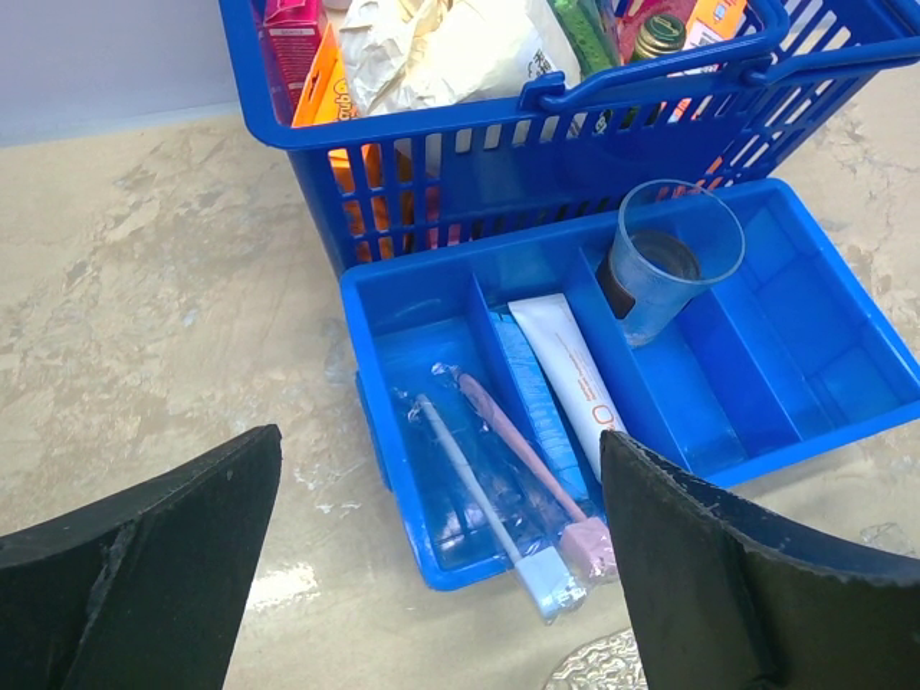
### Tell me the gap between the fingertips and the blue-tinted cup at x=669, y=259. Tell me briefly.
The distance separating the blue-tinted cup at x=669, y=259 from the fingertips is 0.300 m.

